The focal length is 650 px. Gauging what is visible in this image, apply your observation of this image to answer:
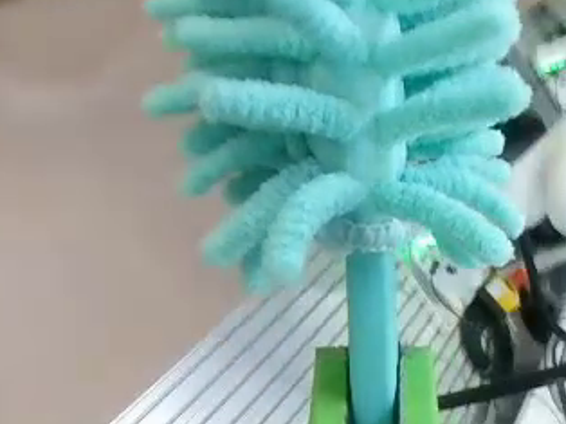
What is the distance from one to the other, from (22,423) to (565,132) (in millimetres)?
921

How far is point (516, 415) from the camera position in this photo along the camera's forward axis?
109.4 centimetres

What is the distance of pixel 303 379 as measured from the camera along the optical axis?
93.9 centimetres

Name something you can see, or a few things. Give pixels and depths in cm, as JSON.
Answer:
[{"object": "fluffy teal duster", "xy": [337, 13], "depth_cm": 10.3}, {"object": "brown table", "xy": [4, 193], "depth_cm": 59.2}, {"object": "teal handle", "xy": [370, 322], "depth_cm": 12.3}]

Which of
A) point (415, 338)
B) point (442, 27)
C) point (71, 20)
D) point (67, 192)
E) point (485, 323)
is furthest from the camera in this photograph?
point (485, 323)

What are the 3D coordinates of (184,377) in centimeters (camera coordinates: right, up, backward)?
(-13.0, -21.2, -82.1)

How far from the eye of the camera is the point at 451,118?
0.352ft

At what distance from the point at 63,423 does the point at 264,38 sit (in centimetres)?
53.4

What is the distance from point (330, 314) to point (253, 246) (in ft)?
3.01

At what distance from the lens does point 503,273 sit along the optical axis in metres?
1.25

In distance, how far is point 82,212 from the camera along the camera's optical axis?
64.1cm

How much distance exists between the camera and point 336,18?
0.334ft

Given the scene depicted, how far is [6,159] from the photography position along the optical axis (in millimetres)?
604

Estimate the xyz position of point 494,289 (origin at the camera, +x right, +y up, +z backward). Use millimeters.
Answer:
(418, -155, -1244)

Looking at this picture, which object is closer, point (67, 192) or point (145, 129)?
point (67, 192)

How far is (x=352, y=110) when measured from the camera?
107 millimetres

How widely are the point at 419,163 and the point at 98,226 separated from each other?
0.57 m

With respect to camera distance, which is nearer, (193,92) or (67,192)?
(193,92)
